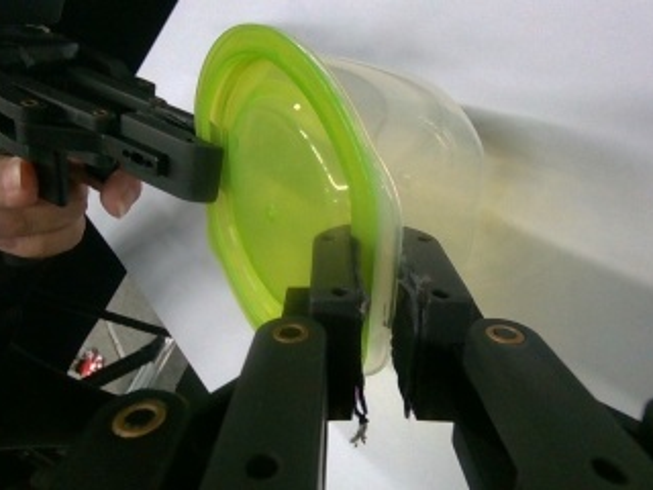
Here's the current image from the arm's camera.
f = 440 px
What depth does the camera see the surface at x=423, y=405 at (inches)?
About 3.1in from the camera.

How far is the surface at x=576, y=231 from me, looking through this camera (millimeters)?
Maybe 146mm.

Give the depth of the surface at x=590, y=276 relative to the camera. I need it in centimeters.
13.9cm.

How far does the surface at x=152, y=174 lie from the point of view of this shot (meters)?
Approximately 0.164m.

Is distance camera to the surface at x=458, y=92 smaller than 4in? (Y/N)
N

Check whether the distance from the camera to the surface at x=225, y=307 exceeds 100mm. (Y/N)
Y

